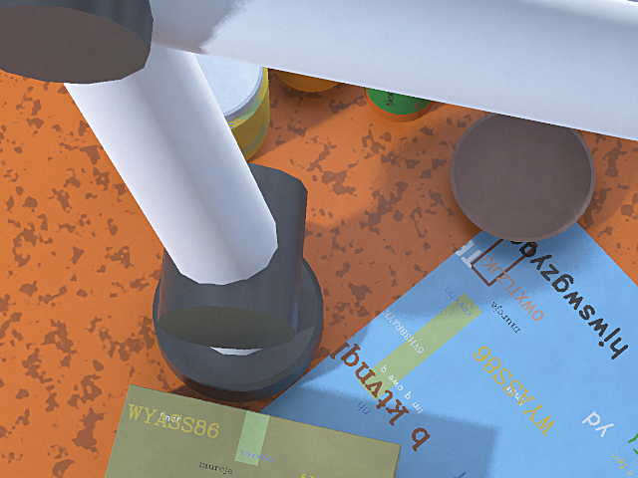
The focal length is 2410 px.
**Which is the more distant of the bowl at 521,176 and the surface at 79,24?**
The bowl at 521,176.

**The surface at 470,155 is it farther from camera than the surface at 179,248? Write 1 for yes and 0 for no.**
1

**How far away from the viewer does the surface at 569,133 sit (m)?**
Approximately 1.75 m.

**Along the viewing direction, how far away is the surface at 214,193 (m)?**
Approximately 1.41 m.

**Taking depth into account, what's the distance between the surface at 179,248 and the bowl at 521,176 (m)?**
Approximately 0.36 m.

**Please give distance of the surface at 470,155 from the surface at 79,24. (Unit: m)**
Approximately 0.65 m.

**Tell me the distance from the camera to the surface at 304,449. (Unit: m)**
Approximately 1.63 m.

